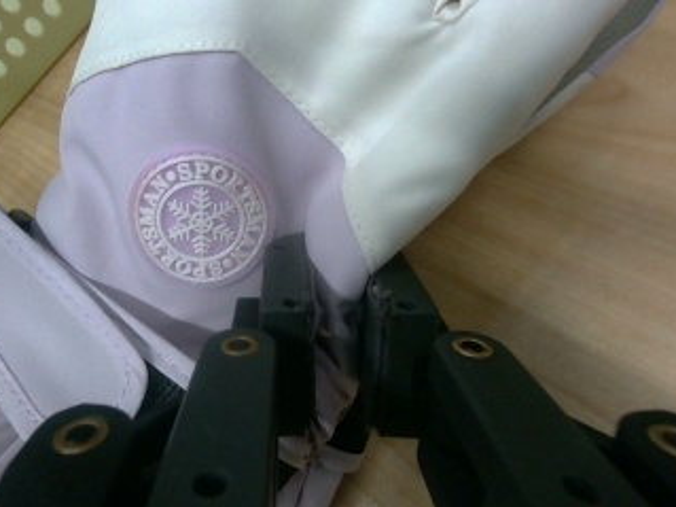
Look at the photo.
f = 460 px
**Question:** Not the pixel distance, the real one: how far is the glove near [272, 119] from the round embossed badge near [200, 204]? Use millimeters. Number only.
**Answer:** 21

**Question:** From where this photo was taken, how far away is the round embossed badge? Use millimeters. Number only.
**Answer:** 88

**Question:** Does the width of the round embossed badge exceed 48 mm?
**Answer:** Nope

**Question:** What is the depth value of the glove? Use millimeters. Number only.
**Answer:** 87

